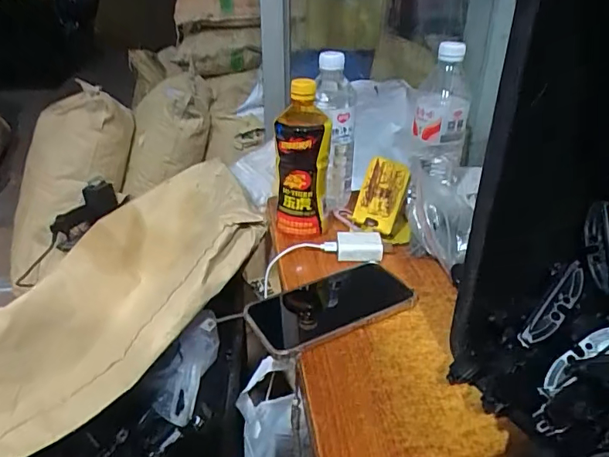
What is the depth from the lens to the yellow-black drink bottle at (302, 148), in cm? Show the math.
Edges: (302, 77), (302, 237)
Physical size across the view ≈ 19.7 cm
Apparent size = 237 - 77 = 160 px
Focal length ≈ 480 px
Distance = focal length · physical size / apparent size = 480 · 19.7 / 160 = 59.1 cm
